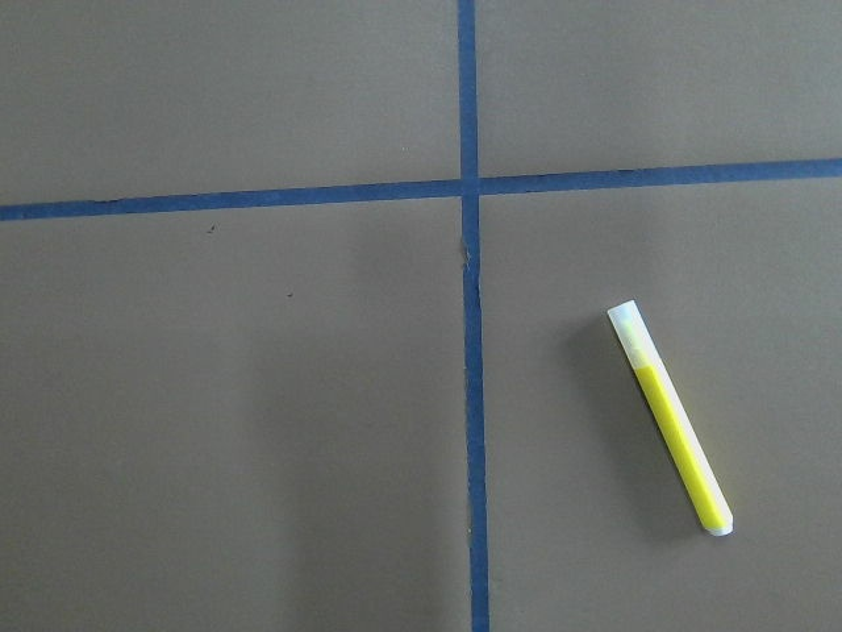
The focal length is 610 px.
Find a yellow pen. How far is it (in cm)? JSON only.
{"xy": [691, 461], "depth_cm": 32.5}
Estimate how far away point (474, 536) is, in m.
0.346
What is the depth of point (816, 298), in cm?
33.2
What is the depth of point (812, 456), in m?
0.328
